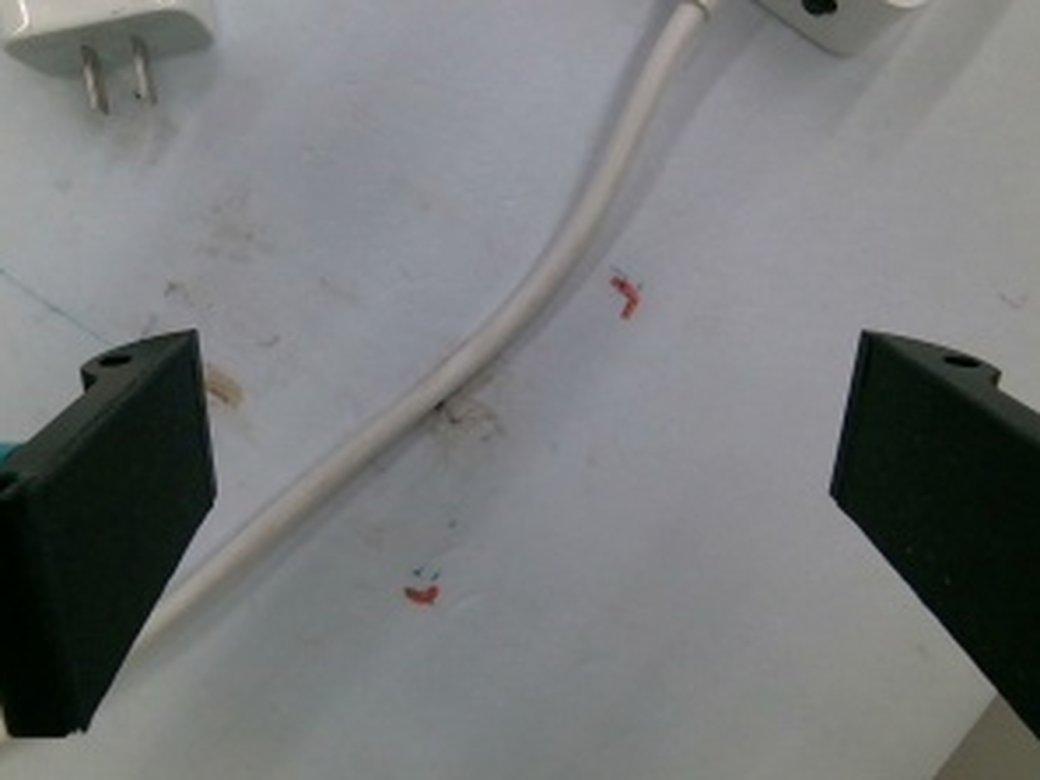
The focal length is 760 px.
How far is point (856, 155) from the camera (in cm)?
19.9
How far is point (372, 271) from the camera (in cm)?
20.3
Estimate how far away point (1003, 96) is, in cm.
19.8
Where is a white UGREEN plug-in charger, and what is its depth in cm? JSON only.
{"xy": [103, 1], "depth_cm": 17.6}
